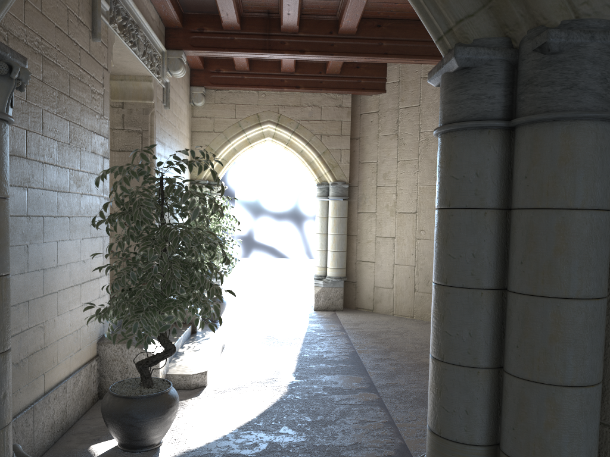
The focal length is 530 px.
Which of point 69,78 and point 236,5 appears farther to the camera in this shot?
point 236,5

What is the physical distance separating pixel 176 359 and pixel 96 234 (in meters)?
1.25

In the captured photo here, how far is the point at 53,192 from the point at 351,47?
12.1 feet

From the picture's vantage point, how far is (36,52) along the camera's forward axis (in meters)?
2.59

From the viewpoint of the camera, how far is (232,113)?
7020 millimetres

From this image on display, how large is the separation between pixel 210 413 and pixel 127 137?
9.47ft

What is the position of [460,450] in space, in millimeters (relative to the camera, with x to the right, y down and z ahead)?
(461, 588, 1568)

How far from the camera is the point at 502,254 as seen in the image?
4.99 feet

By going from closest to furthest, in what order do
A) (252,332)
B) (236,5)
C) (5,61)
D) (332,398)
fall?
(5,61), (332,398), (236,5), (252,332)

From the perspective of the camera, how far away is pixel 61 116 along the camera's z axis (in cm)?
289

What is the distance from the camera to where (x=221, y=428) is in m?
3.11

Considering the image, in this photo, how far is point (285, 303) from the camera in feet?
25.6

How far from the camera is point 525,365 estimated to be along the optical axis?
4.69ft

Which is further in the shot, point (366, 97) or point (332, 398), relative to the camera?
point (366, 97)

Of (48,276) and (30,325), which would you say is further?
(48,276)

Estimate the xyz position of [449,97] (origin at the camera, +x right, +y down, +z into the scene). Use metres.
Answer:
(0.43, -0.46, 1.56)

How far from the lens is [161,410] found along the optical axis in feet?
8.96

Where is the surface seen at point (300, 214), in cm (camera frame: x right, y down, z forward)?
(-8, -66, 901)

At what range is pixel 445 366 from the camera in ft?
5.22

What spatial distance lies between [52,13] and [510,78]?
241 cm

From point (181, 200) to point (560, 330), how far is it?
1.82 meters

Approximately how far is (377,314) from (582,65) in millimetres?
5871

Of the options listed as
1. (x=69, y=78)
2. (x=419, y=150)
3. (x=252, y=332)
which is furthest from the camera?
(x=419, y=150)
